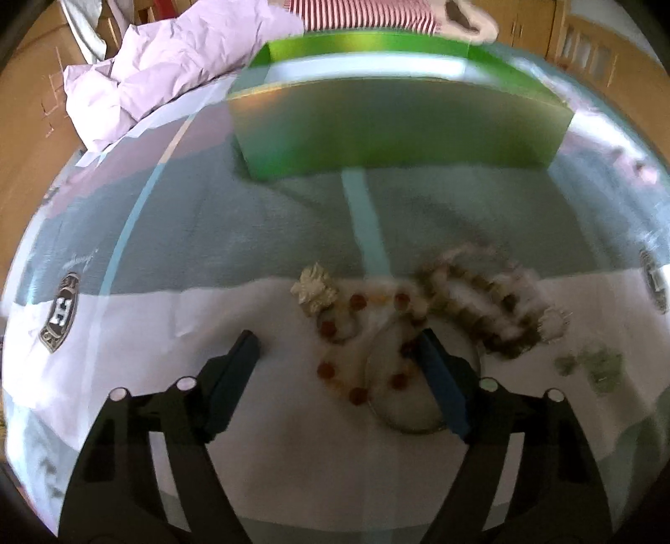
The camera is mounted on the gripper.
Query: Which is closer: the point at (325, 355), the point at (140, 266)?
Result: The point at (325, 355).
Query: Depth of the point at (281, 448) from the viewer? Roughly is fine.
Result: 4 in, roughly.
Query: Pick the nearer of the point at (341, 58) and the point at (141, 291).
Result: The point at (141, 291), by the look of it.
